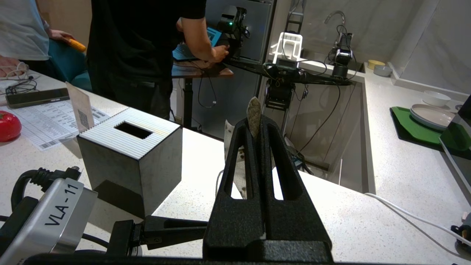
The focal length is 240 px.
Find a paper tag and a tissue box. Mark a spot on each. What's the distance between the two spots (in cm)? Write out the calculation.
Paper tag: pixel (253, 111), depth ≈ 12.3 cm
Tissue box: pixel (128, 162), depth ≈ 39.3 cm
Difference in the image plane ≈ 19.4 cm
Depth difference = 39.3 - 12.3 = 27.0 cm
Straight-line distance = sqrt(difference in the image plane^2 + depth difference^2) = sqrt(19.4^2 + 27.0^2) = 33.2 cm
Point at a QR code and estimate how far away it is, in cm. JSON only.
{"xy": [83, 110], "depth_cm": 56.9}
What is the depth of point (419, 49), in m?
1.301
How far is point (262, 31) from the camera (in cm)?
153.5
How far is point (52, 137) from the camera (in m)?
0.626
